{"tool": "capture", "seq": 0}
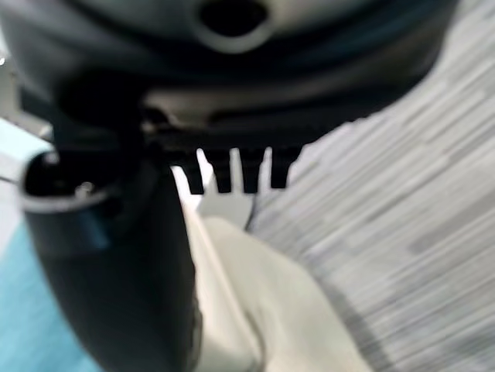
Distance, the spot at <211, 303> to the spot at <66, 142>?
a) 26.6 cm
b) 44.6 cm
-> a)
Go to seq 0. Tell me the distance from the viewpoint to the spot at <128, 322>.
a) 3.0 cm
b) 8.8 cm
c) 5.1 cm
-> b)
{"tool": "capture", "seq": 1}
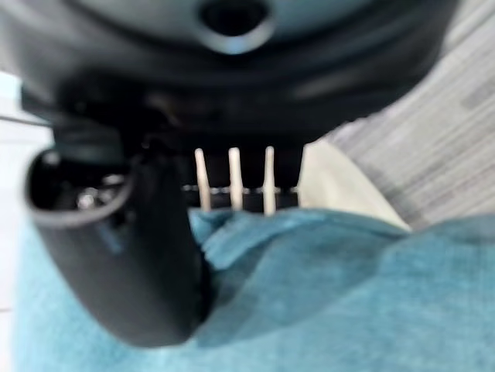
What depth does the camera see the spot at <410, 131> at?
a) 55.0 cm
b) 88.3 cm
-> a)
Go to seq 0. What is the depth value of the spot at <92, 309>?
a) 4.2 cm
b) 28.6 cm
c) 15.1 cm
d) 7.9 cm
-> d)
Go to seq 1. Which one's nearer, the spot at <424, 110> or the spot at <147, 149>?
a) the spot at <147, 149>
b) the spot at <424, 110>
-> a)
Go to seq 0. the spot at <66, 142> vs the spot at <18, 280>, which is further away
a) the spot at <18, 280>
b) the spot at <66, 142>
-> a)
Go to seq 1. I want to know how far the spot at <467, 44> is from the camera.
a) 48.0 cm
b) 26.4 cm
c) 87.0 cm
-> a)
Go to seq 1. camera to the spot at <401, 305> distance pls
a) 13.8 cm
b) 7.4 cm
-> b)
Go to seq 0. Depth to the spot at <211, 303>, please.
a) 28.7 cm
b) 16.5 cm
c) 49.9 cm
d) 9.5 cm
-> a)
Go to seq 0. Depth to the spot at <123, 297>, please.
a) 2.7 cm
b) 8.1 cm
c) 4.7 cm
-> b)
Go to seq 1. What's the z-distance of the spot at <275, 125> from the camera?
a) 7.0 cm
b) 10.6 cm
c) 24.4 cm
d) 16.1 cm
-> a)
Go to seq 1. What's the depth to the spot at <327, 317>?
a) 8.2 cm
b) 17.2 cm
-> a)
